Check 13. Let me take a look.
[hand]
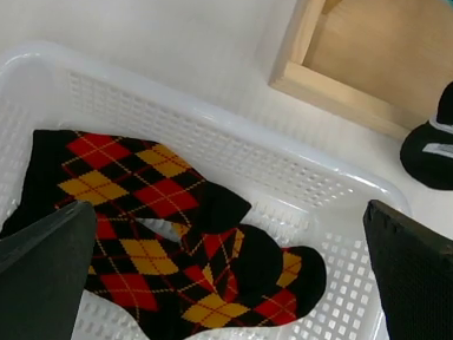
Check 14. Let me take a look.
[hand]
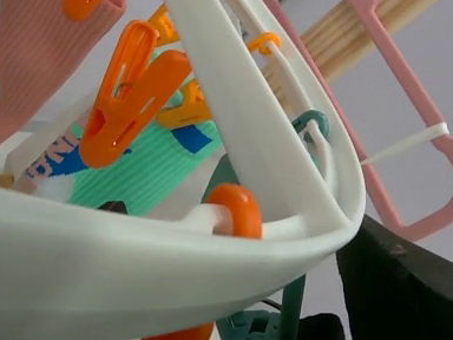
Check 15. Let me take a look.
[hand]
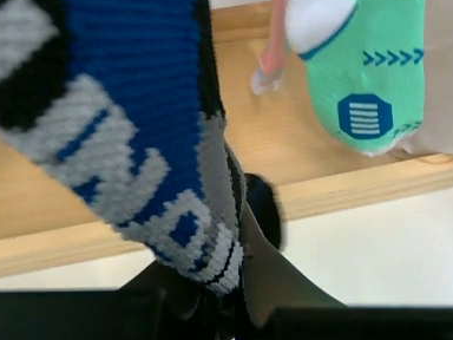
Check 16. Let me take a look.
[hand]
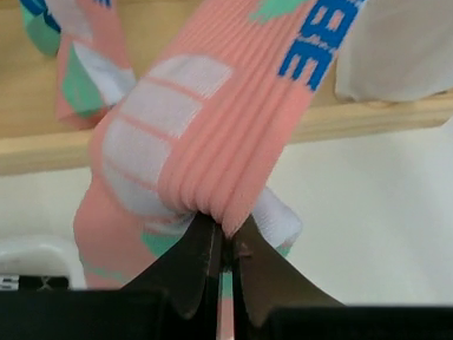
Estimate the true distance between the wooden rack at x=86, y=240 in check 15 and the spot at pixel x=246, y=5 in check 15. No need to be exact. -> Close to 12 inches.
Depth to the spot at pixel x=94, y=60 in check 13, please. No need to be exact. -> Maybe 13 inches.
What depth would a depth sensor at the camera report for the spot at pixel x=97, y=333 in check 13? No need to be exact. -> Looks like 17 inches.
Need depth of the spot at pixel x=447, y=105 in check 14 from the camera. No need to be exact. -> Roughly 25 inches.
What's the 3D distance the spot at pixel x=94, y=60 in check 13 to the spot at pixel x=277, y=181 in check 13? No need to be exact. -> Just about 7 inches.
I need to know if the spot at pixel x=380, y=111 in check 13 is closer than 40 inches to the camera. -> Yep.
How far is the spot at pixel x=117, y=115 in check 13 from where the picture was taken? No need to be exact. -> The spot at pixel x=117, y=115 in check 13 sits about 15 inches away.
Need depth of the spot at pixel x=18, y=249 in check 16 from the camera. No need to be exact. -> 13 inches from the camera.
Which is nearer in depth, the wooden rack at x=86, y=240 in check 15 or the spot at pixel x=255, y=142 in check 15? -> Pretty sure it's the wooden rack at x=86, y=240 in check 15.
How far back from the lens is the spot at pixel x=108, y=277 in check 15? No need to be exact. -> Looks like 16 inches.
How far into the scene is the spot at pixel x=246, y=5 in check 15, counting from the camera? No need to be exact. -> 20 inches or so.
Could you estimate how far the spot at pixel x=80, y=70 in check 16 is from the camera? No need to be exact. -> It's 14 inches away.
